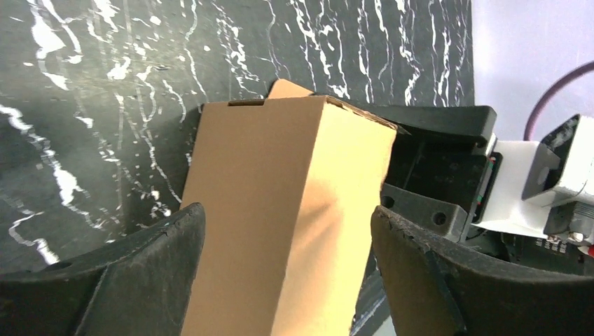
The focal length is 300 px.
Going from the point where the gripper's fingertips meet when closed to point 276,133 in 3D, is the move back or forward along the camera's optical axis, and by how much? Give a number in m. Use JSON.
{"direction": "forward", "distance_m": 0.025}

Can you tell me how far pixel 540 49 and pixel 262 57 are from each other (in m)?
0.559

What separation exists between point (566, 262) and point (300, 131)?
195 mm

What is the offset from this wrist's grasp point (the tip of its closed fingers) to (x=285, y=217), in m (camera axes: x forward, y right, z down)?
(0.006, -0.001, 0.006)

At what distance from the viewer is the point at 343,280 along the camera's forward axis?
0.176 m

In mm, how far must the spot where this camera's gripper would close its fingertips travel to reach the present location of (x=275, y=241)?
21

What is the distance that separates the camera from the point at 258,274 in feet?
0.523

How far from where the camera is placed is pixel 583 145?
0.470 ft

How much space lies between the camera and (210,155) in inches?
9.62

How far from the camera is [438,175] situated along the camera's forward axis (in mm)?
205

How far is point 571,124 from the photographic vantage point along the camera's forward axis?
0.506 feet

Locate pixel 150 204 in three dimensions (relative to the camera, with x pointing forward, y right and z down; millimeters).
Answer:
(280, -131, 31)

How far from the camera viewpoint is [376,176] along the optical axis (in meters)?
0.179

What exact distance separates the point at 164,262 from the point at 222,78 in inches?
9.38

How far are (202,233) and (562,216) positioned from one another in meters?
0.179

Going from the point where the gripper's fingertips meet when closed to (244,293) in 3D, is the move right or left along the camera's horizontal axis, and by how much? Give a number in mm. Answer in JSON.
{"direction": "left", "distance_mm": 23}

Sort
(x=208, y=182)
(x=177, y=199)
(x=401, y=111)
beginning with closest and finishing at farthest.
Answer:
(x=401, y=111)
(x=208, y=182)
(x=177, y=199)

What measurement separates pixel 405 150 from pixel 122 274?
0.685 ft

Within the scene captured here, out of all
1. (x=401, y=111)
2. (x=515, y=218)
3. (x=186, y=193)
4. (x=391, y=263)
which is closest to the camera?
(x=391, y=263)

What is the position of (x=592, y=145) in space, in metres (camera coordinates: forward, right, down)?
(0.142, 0.142, -0.012)

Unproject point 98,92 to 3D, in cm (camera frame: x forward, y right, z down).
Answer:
(24.1, -15.6, -6.4)

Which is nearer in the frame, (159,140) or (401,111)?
(401,111)

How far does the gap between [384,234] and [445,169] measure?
103 mm

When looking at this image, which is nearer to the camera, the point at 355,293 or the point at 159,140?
the point at 355,293

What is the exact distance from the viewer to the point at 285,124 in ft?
0.554

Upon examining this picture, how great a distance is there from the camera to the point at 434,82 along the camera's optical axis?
546 millimetres

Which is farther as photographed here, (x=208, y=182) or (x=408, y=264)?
(x=208, y=182)
